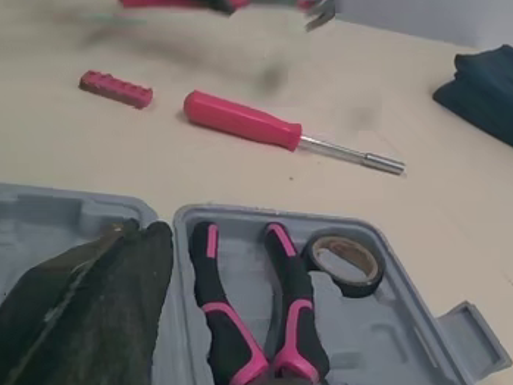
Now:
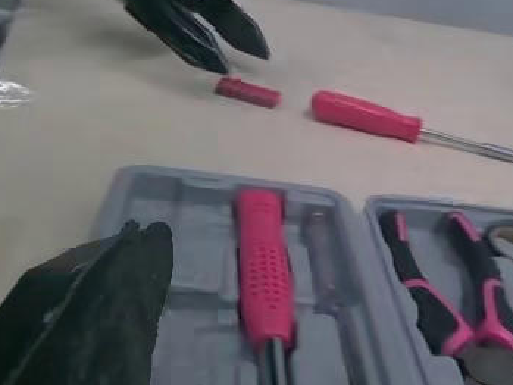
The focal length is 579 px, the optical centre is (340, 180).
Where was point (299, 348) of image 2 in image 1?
out of view
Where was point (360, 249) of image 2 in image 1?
hidden
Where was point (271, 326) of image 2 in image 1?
hidden
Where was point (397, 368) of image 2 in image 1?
out of view
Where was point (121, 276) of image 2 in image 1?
on the gripper
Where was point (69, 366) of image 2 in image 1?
on the gripper
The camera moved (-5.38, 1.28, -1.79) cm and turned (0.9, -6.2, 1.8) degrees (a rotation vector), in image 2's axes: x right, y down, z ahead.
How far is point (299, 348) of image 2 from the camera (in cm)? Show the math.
In image 1: out of view, so can't triangulate
Depth ≈ 22.7 cm
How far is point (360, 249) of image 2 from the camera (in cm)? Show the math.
In image 1: hidden, so can't triangulate
Depth ≈ 27.1 cm
